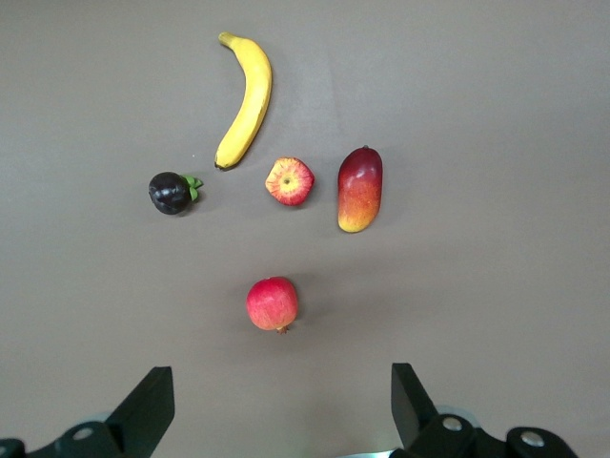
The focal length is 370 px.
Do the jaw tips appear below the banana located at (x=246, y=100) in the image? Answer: Yes.
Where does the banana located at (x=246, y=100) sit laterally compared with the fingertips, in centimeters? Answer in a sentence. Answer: The left-right offset of the banana located at (x=246, y=100) with respect to the end effector is 7.5 cm to the left.
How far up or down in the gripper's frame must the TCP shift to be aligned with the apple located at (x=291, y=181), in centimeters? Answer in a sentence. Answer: The TCP, moving up or down in gripper coordinates to center on the apple located at (x=291, y=181), needs to go 10.2 cm up.
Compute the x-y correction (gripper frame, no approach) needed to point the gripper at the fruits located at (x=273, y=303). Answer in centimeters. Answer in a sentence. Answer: The sideways and vertical offset from the gripper's axis to the fruits located at (x=273, y=303) is 4.1 cm to the left and 7.2 cm down.
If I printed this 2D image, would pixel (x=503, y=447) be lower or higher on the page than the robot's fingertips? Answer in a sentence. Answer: Pixel (x=503, y=447) is lower in the 2D image.
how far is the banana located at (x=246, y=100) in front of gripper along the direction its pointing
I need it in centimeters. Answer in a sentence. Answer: To be level with the banana located at (x=246, y=100), the gripper must still advance 36.3 cm.
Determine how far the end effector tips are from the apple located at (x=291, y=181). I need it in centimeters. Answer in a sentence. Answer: The separation between the fingertips and the apple located at (x=291, y=181) measures 36.4 cm.
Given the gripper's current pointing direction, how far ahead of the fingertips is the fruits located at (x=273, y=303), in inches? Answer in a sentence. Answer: The gripper's remaining advance to be level with the fruits located at (x=273, y=303) is 14.3 in.
